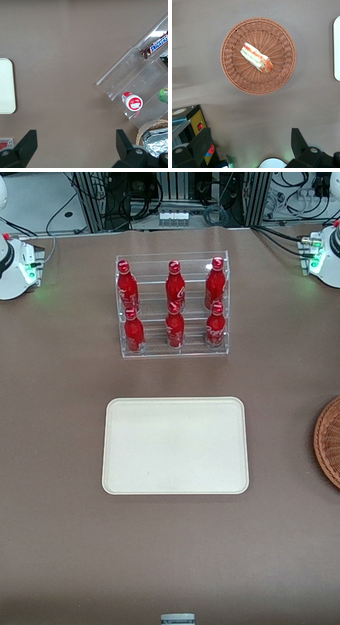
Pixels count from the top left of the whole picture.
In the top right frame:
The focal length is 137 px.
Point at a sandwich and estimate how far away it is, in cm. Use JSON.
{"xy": [257, 58], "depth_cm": 46.9}
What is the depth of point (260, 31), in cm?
54.0
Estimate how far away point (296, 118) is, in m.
0.650
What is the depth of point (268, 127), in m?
0.665
